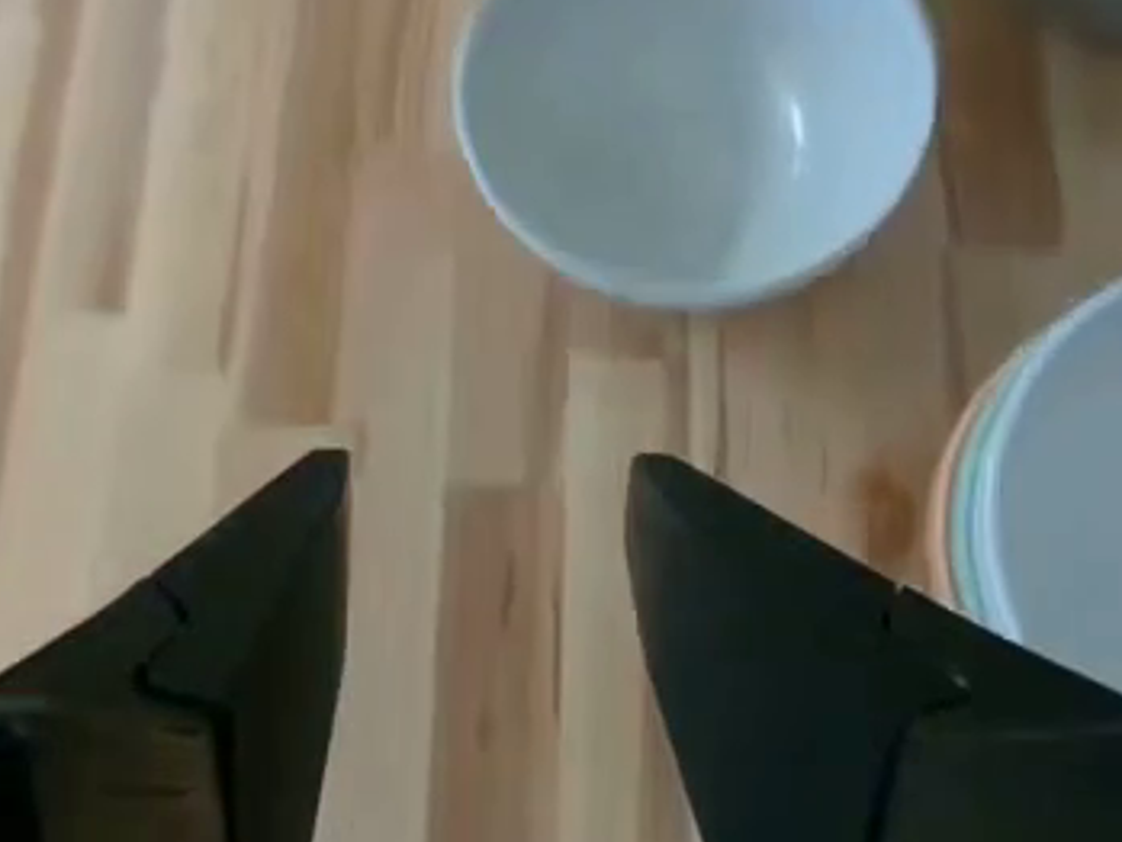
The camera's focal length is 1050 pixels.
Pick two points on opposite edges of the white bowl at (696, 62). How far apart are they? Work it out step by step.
Actual size ≈ 14.8 cm
Opposite edges: (458, 91), (933, 91)
Size in pixels = 933 - 458 = 475 px
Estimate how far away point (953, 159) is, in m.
0.385
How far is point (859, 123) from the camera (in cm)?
34.3
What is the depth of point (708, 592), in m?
0.084
